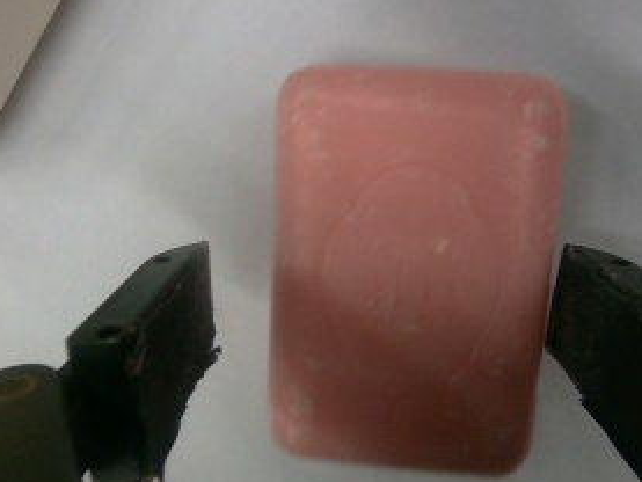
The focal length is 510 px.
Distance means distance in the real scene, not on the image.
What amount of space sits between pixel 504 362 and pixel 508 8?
3.02 inches

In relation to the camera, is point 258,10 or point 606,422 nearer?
point 606,422

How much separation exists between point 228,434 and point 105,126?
85mm

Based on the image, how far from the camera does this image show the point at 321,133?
0.09 metres

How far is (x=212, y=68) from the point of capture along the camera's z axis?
0.12 m

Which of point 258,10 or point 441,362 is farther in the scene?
point 258,10

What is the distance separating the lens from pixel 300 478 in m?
0.13

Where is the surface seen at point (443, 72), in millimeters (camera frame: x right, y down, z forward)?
(22, -30, 89)

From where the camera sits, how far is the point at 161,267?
0.284 ft

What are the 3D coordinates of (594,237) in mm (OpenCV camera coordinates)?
(63, -1, 115)

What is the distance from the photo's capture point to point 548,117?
0.09m

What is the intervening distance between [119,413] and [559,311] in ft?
0.25

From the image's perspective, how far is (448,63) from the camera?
11.4 centimetres

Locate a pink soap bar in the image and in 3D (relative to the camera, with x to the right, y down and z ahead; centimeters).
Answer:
[413,265], at (1.7, 0.4, 9.1)

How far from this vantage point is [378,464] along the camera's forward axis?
9.8 cm

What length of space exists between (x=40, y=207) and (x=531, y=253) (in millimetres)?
119

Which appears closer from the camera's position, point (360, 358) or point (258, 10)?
point (360, 358)

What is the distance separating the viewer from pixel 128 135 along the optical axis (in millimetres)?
126
